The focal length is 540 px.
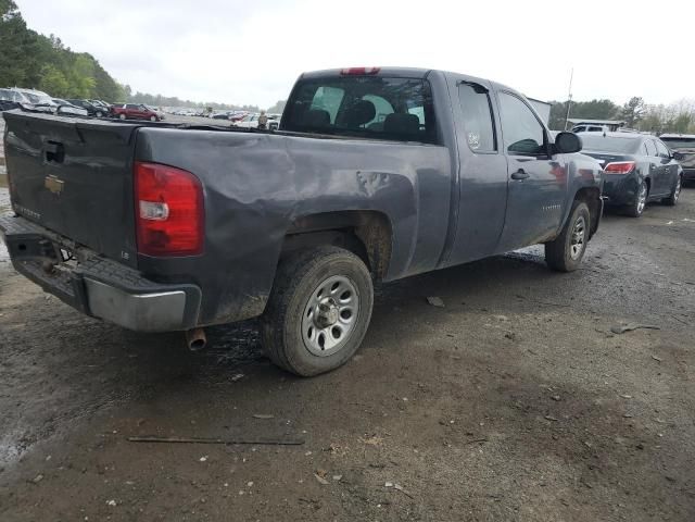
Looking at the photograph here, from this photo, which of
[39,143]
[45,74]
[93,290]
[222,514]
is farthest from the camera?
[45,74]

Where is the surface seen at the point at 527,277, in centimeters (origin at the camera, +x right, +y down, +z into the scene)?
(201, 19, 608)

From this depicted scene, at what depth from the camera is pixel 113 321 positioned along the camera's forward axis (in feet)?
8.63

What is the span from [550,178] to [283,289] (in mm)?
3280

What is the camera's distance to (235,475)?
8.20 feet

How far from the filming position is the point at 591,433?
299 centimetres

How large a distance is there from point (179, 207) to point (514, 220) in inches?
127

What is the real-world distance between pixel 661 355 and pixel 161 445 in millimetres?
3602

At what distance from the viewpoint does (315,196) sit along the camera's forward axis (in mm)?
3027

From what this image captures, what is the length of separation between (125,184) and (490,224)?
296cm

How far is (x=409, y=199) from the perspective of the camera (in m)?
3.64

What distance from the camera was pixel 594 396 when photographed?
11.2 ft

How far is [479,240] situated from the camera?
4473mm

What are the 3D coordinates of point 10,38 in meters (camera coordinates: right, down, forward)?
(-36.39, -23.97, 58.56)

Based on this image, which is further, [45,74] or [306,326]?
[45,74]

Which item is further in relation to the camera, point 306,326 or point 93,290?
point 306,326

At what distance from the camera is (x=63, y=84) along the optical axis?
254 feet

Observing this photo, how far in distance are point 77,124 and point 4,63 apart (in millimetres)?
67933

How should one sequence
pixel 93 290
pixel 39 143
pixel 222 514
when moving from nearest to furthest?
1. pixel 222 514
2. pixel 93 290
3. pixel 39 143

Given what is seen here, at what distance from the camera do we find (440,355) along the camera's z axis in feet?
12.8

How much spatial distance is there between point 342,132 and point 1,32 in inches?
2745

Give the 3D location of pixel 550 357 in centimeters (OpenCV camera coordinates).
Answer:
(147, 70, 395)

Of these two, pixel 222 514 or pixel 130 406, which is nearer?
pixel 222 514
